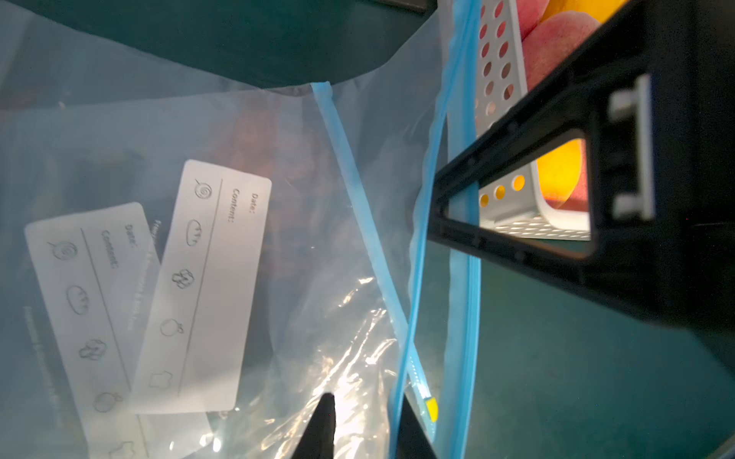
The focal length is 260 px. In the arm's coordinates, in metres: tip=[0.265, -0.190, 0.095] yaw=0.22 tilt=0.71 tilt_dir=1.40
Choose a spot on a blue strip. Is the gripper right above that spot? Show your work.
Blue strip: at (349, 167)
Spot straight below the gripper: (324, 351)
Error right in the picture ~ 0.014 m
Error up in the picture ~ 0.123 m
Picture right, in the arm's axes = (cos(yaw), sin(yaw)) = (cos(0.22), sin(0.22)) = (0.976, 0.218)
Picture up, in the arm's axes = (-sin(yaw), cos(yaw)) = (-0.218, 0.976)
Move = error right * picture right + error up * picture up = 0.014 * (0.976, 0.218) + 0.123 * (-0.218, 0.976) = (-0.013, 0.123) m
New position = tip + move = (0.265, -0.190) + (-0.013, 0.123) = (0.252, -0.067) m
Length of the move = sqrt((-0.013)**2 + 0.123**2) = 0.124 m
Lined up (within 0.02 m)? 0.124 >= 0.02, so no
